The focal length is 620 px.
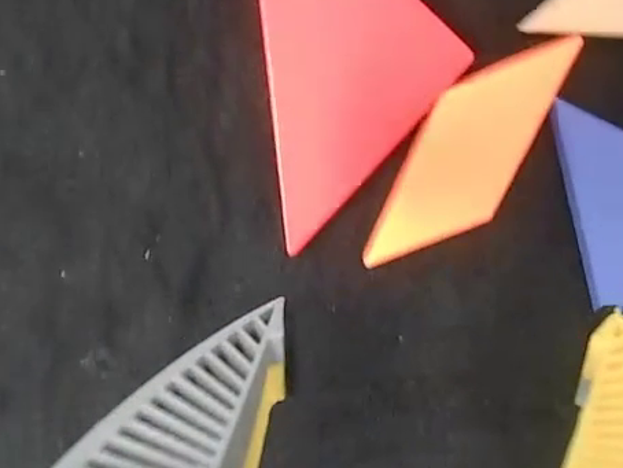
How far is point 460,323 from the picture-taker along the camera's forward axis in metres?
0.179

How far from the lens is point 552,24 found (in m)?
0.139

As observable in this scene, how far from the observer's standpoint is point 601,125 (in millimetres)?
146

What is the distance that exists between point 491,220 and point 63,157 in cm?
11.2

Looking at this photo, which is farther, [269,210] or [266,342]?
[269,210]

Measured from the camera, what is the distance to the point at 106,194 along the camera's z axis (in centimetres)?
16.4

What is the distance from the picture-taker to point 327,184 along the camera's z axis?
0.526 ft

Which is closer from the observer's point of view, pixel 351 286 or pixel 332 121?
pixel 332 121

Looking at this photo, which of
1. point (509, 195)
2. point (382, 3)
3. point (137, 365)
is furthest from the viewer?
point (137, 365)

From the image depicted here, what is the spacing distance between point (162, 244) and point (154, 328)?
27 millimetres

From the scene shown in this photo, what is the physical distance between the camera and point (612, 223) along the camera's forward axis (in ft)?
0.510

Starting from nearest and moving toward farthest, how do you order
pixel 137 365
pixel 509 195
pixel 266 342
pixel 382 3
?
pixel 266 342 < pixel 382 3 < pixel 509 195 < pixel 137 365

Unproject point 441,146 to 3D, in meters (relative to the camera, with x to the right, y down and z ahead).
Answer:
(0.032, -0.022, 0.154)

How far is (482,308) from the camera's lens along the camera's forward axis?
0.579ft

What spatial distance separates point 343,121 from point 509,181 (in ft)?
0.151

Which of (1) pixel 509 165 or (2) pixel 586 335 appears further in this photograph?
(2) pixel 586 335

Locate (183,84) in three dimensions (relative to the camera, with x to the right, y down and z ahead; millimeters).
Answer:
(-31, -36, 152)

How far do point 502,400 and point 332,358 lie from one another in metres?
0.054

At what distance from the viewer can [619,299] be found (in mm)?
165

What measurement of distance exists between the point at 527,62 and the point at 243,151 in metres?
0.072

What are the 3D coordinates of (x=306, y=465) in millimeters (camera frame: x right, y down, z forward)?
(-2, 74, 202)

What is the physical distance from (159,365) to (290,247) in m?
0.056

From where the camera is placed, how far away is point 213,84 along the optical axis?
15.2 centimetres
